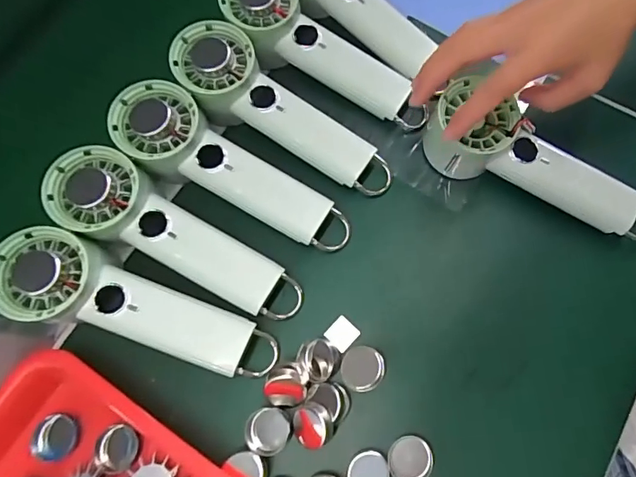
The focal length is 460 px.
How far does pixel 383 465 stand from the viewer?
0.328 metres

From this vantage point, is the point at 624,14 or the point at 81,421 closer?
the point at 624,14

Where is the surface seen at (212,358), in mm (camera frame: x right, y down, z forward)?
(-72, 86, 352)

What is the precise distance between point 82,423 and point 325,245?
0.710ft

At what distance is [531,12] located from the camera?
0.924 ft

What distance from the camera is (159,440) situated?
33.9cm

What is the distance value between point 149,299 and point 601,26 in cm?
36.2

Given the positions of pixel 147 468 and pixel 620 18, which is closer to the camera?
pixel 620 18

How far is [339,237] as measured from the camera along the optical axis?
1.248 ft

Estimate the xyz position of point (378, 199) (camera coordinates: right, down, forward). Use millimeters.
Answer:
(53, -34, 384)

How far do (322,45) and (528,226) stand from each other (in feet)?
0.759

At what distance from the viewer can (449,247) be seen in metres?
0.375

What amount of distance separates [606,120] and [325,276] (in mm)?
283

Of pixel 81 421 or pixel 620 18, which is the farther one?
pixel 81 421

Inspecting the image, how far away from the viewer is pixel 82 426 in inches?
14.64

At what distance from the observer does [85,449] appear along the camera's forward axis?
14.39 inches

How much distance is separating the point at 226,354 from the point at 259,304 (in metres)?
0.041

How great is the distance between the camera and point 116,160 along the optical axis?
1.215 ft

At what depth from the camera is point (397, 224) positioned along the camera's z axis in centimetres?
37.9

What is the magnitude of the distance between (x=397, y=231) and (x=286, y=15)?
8.02 inches

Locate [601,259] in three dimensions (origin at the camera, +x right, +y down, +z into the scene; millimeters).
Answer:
(237, 18, 354)
